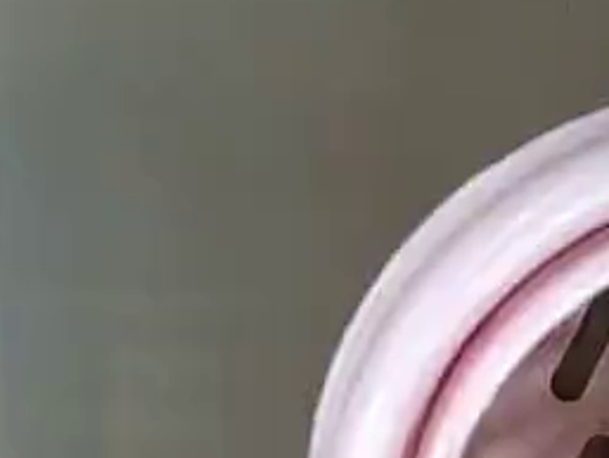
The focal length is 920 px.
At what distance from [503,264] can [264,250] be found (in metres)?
0.109

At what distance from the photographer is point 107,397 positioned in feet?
0.835

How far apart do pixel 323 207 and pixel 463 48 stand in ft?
0.178

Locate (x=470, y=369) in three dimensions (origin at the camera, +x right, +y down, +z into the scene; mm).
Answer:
(27, 23, 147)

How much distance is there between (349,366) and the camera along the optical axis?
6.19 inches

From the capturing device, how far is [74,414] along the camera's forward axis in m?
0.256

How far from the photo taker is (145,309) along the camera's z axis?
25.1cm

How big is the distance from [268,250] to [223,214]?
15 mm

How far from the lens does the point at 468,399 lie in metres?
0.147

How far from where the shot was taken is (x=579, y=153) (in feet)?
0.492

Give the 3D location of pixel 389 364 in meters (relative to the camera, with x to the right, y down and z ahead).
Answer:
(0.014, 0.022, 0.150)

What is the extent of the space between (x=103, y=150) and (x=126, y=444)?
0.082 m

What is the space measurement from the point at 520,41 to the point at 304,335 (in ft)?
0.312

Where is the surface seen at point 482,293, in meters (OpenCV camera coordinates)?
(0.029, 0.011, 0.148)

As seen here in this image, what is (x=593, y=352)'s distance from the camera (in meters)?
0.237

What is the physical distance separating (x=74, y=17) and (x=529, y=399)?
156 mm

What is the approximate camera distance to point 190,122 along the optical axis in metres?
0.246

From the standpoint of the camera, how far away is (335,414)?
0.156 meters
